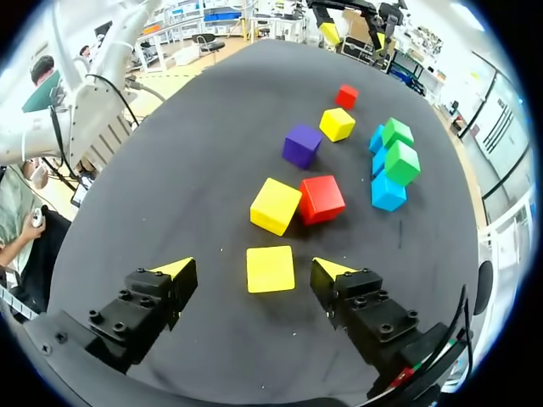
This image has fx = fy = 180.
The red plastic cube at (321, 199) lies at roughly 133 mm from the camera.
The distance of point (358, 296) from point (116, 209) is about 228 mm.
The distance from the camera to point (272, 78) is 280 mm.
